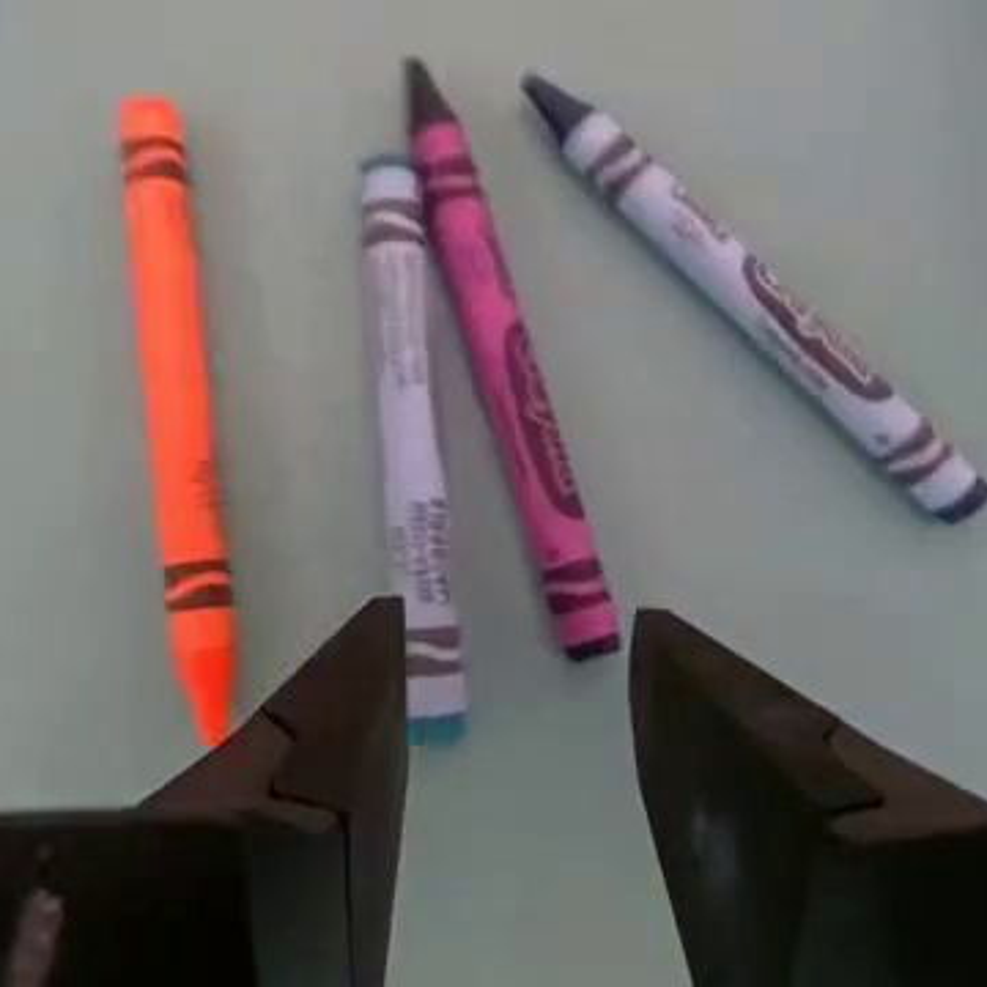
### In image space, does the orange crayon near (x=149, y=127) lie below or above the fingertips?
Above

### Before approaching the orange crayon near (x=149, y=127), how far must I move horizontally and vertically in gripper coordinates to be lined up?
5.2 cm left, then 6.1 cm up

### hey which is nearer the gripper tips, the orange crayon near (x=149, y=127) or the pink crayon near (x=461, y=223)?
The pink crayon

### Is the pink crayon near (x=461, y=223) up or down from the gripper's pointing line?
Up

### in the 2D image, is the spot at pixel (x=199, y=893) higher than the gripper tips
No

